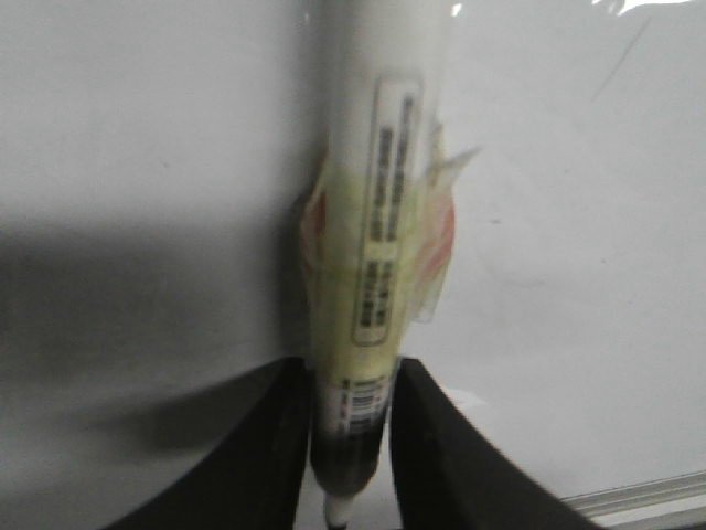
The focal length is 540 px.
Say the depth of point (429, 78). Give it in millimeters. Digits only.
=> 81
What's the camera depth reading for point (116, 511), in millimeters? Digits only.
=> 63
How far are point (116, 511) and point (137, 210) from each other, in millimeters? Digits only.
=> 52
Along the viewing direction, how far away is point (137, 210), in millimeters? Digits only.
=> 99
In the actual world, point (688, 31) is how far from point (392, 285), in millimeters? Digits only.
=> 74
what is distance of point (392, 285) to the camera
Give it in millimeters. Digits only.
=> 81
